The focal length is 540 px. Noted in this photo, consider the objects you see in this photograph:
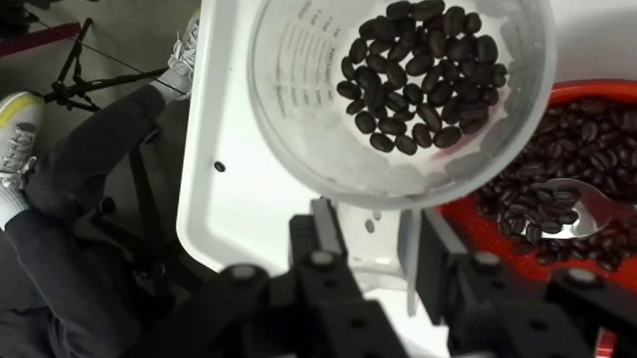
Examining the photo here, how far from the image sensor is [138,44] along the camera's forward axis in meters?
1.521

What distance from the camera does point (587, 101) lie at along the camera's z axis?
1.008 ft

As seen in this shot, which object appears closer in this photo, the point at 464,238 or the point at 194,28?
the point at 464,238

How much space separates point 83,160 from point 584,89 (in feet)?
3.362

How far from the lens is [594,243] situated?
342 millimetres

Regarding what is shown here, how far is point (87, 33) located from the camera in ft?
5.203

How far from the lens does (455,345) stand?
133 mm

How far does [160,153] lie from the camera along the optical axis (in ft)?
5.340

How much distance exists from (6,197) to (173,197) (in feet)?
2.231

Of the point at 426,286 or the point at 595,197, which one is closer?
the point at 426,286

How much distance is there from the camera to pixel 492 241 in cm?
36.9

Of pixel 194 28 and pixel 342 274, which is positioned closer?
pixel 342 274

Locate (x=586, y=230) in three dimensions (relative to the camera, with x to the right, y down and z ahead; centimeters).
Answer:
(15.9, 3.1, 33.7)

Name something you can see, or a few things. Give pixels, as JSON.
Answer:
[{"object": "clear measuring cup", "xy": [303, 122]}]

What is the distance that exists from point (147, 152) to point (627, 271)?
4.916ft

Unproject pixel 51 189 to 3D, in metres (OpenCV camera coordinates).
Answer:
(-0.541, 0.021, 1.041)

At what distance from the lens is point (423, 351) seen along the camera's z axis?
1.550ft

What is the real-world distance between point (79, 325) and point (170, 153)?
754mm
